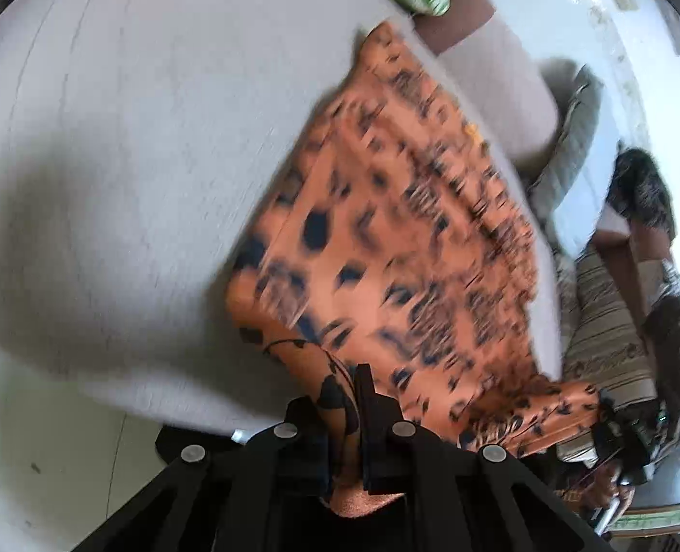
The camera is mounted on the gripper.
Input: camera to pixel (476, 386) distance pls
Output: 26.6 centimeters
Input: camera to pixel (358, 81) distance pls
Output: 21.6 centimeters
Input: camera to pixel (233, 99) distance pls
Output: 14.2 centimeters
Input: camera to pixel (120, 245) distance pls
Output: 10.3 centimeters
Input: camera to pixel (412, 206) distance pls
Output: 23.1 centimeters
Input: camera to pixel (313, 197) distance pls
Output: 15.9 centimeters
